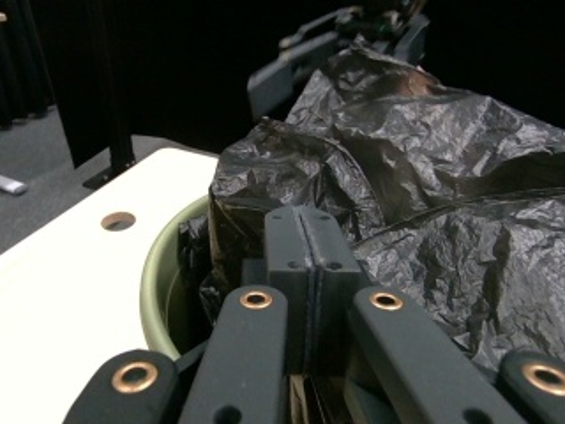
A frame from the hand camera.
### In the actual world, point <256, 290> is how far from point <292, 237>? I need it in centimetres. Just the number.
2.4

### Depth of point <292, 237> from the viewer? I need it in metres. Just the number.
0.094

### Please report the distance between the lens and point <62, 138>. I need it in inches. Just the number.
85.4

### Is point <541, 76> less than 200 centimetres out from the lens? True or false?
True

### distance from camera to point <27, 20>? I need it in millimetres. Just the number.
2145

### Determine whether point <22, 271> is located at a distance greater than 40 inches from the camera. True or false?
False

